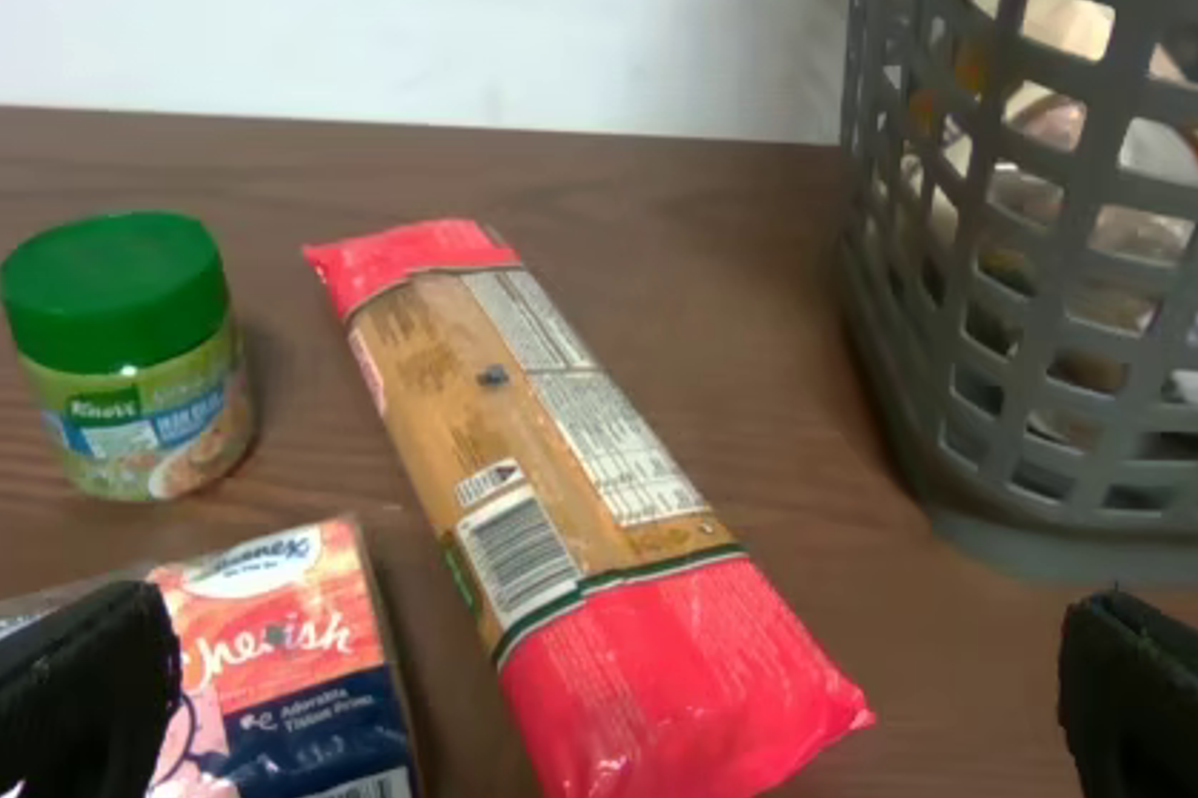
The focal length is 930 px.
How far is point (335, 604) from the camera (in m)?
0.23
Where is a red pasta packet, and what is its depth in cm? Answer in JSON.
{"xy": [679, 693], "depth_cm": 23.9}
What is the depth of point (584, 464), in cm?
30.7
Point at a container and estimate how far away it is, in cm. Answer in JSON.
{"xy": [112, 278], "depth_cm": 29.0}
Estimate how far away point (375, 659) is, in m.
0.22
